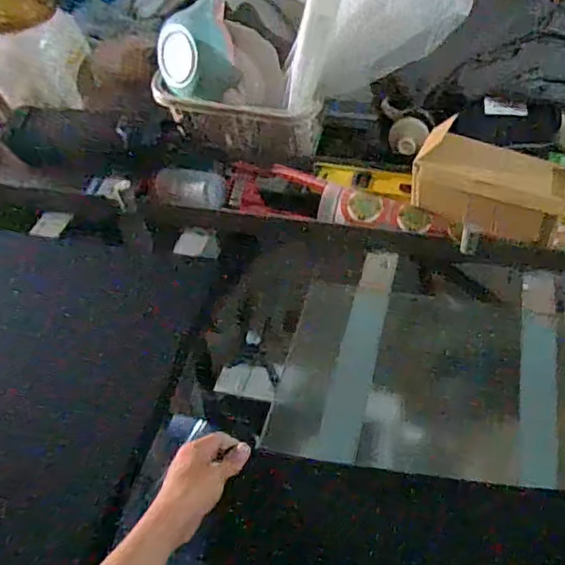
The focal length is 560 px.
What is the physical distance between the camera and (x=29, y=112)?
1125 mm

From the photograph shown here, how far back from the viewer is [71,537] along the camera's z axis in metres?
0.769

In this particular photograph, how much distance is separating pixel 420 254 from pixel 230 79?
414mm

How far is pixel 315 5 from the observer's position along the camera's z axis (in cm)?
75.9

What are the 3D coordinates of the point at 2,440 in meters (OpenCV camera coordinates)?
(-0.309, 0.183, 0.715)

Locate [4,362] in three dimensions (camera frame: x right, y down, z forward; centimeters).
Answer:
(-31.5, 9.5, 73.6)

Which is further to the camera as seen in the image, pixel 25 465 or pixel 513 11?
pixel 513 11

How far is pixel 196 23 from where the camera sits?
3.038 ft

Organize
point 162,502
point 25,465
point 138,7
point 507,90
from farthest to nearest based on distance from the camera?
point 138,7
point 507,90
point 25,465
point 162,502

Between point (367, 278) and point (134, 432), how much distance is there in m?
0.402

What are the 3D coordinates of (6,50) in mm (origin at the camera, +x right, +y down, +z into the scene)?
(-452, -393, 1077)

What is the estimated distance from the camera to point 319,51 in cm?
82.9

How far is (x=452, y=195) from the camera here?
2.652 ft

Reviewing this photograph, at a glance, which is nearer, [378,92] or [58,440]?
[58,440]

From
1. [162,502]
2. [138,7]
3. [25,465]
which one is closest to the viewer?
[162,502]

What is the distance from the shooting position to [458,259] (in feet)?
2.691

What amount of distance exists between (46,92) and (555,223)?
0.930 m

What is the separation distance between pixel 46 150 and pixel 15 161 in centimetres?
5.4

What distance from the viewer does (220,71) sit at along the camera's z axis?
930 mm

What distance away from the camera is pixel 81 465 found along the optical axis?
2.613 feet

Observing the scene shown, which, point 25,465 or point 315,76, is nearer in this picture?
point 25,465

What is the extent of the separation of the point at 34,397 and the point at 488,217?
647 mm

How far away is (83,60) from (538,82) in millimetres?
790
